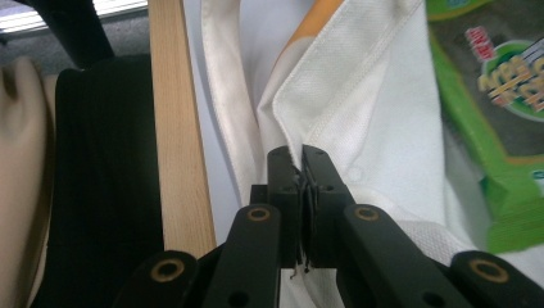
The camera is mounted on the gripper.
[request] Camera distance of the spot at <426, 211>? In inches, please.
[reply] 4.6
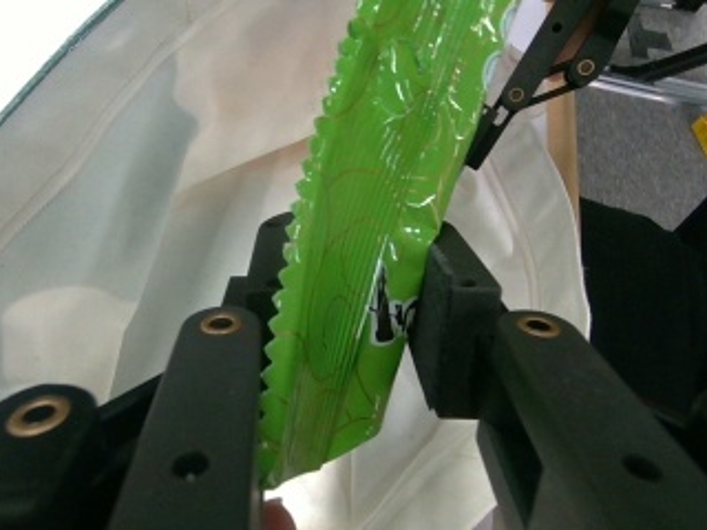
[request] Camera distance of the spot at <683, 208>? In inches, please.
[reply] 47.9
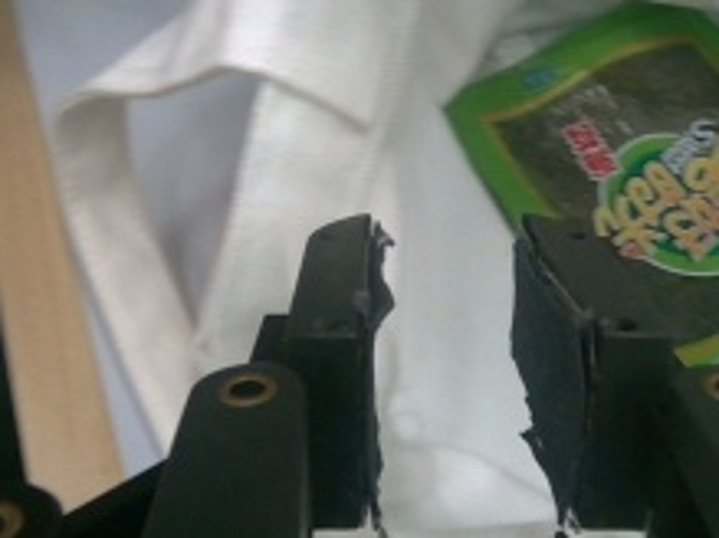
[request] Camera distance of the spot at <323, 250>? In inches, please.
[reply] 3.9
